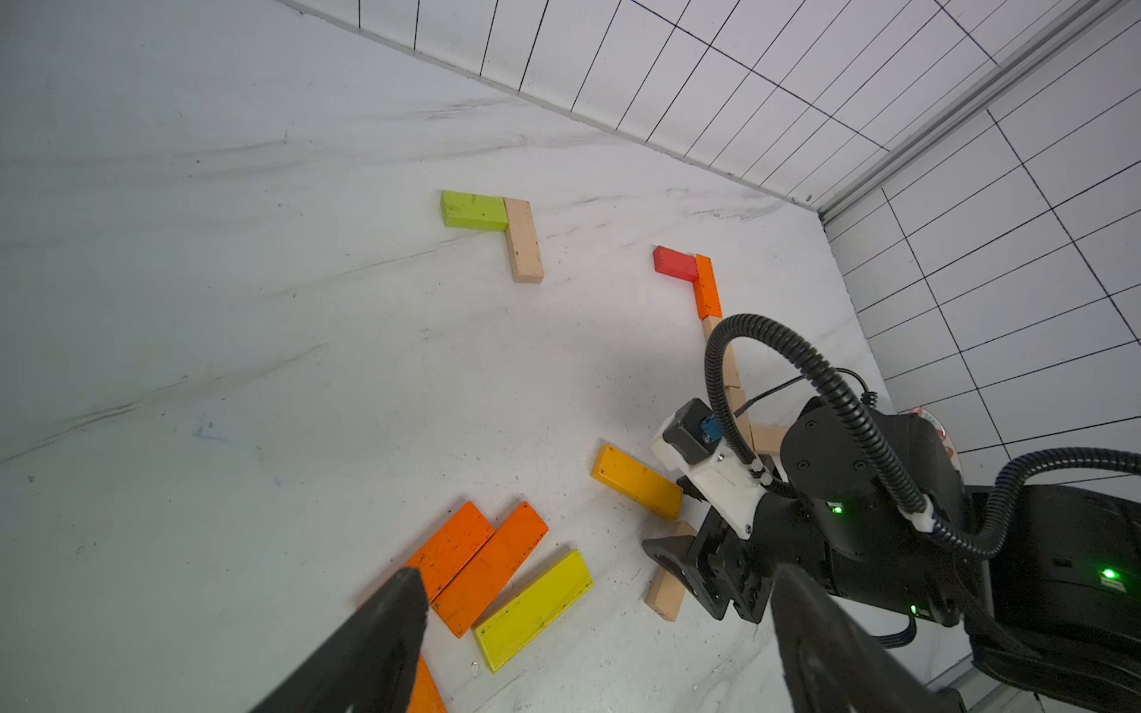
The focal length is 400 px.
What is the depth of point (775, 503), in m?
0.289
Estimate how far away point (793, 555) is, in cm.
26.5
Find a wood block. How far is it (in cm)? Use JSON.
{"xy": [481, 580], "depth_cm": 28.2}
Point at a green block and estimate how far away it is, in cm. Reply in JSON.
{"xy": [473, 211], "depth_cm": 38.9}
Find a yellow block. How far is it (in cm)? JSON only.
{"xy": [513, 627], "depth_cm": 28.1}
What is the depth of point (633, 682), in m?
0.316
